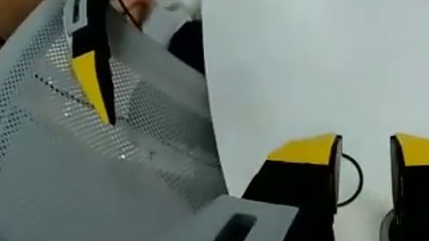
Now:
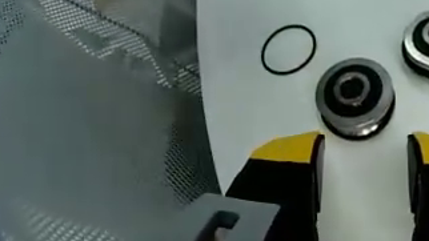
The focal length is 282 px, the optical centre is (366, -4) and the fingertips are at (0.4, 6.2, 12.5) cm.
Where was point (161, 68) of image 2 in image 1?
[167, 157]
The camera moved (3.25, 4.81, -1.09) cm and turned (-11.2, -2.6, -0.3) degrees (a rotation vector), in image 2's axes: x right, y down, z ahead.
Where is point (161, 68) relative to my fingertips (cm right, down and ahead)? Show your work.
In image 1: (167, 157)
Lens distortion: too large to triangulate
Depth ≈ 19.1 cm
Right of the camera ≈ -17.6 cm
Down from the camera ≈ 6.2 cm
From the fingertips = (right, down, depth) − fingertips = (-17.6, 6.2, 19.1) − (0.4, 6.2, 12.5) = (-18.0, 0.0, 6.6) cm
Between the fingers? no
